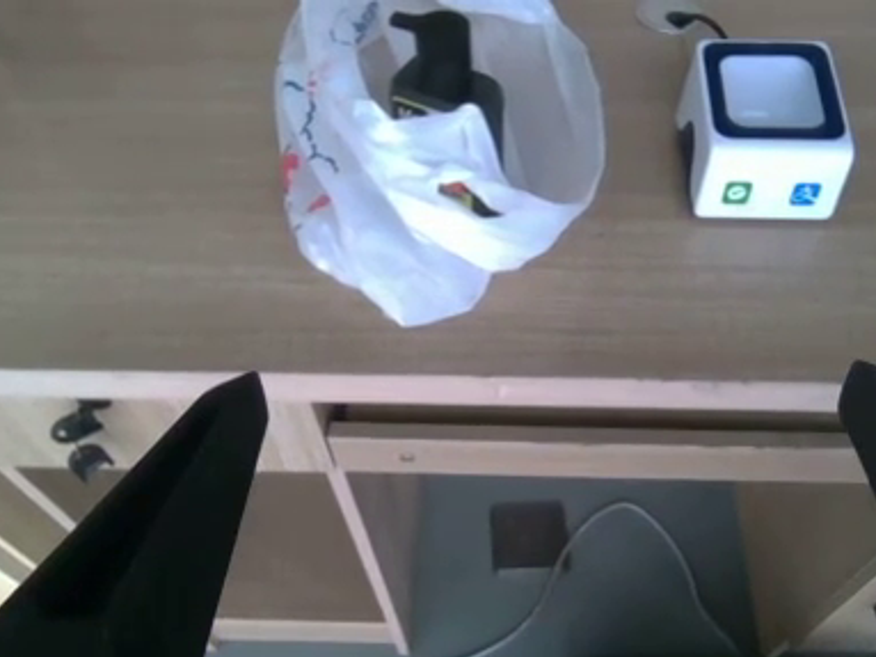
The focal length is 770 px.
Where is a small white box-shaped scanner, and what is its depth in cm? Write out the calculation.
Location: (767, 147)
Edge pixels: (680, 129), (849, 129)
Size in pixels = 849 - 680 = 169 px
Real size ~ 10.3 cm
Distance = focal length * real size / size in pixels = 770 * 10.3 / 169 = 46.9 cm
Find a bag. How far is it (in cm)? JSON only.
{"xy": [396, 181], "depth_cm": 36.4}
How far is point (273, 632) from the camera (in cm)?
101.2
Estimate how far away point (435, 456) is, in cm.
54.8
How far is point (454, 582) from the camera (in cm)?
109.1
